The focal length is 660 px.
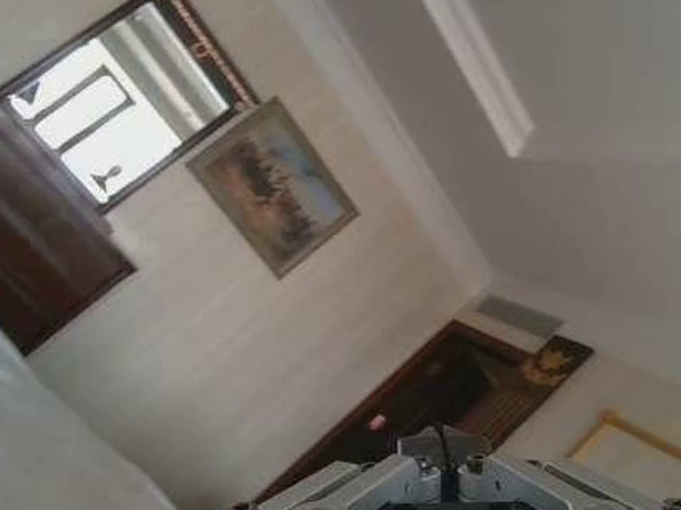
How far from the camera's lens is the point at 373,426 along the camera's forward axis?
12.802 ft

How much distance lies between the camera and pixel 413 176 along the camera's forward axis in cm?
392.2

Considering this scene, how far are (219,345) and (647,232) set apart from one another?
89.17 inches

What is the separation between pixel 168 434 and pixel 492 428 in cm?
175.7

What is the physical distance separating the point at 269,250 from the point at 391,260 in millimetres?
757

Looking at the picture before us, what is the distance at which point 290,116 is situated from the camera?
3.605 metres

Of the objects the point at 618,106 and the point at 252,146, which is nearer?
the point at 618,106

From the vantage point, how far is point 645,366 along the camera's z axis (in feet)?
9.309

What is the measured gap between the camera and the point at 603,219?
279.4 cm

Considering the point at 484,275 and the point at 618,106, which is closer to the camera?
the point at 618,106

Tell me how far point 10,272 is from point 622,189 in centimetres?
251.4

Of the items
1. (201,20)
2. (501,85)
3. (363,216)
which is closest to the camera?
(501,85)

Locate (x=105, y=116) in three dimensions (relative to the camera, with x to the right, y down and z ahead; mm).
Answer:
(-1100, -647, 3251)

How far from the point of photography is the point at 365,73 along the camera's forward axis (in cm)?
368.2

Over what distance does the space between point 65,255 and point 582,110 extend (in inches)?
88.19

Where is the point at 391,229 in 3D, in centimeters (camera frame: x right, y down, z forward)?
(31.5, -14.8, 392.4)

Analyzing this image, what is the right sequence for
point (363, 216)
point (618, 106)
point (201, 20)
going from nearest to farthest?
point (618, 106), point (201, 20), point (363, 216)

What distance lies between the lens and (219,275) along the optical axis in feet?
11.794

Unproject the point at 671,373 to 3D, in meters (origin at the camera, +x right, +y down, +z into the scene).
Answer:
(1.452, 0.518, 2.710)

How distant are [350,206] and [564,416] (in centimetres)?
167.2

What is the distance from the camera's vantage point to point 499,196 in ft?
11.238

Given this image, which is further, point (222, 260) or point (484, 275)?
point (484, 275)

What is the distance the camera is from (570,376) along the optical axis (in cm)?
306.3
